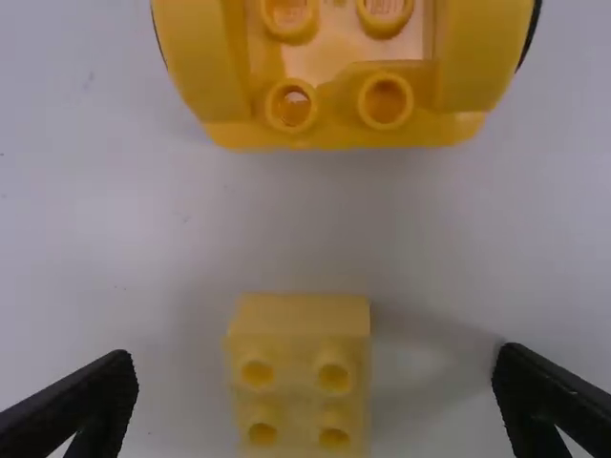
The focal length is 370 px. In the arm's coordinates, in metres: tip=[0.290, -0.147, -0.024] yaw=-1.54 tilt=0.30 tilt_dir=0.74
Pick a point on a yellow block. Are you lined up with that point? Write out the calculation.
Yellow block: pixel (298, 329)
Going straight down, the gripper lands at: (315, 367)
Gap right in the picture ≈ -0.002 m
Gap up in the picture ≈ 0.015 m
Picture right, in the arm's axes = (cos(yaw), sin(yaw)) = (cos(-1.54), sin(-1.54)) = (0.031, -1.000)
Picture up, in the arm's axes = (-sin(yaw), cos(yaw)) = (1.000, 0.031)
Move = gap right × picture right + gap up × picture up = -0.002 × (0.031, -1.000) + 0.015 × (1.000, 0.031) = (0.015, 0.002) m
New position = tip + move = (0.290, -0.147) + (0.015, 0.002) = (0.305, -0.145) m
Length of the move = √(0.015² + 0.002²) = 0.015 m
Lined up (within 0.02 m)? 0.015 < 0.02, so yes
